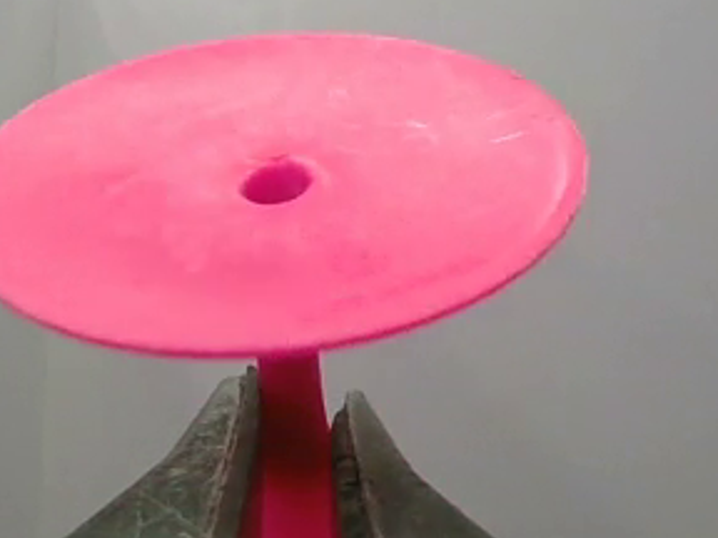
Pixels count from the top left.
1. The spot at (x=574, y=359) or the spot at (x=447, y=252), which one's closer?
I'd say the spot at (x=447, y=252).
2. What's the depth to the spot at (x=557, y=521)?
It's 81.3 centimetres away.
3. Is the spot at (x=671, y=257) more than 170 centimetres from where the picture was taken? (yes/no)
no
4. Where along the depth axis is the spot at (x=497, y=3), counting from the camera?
78.8 centimetres, roughly.
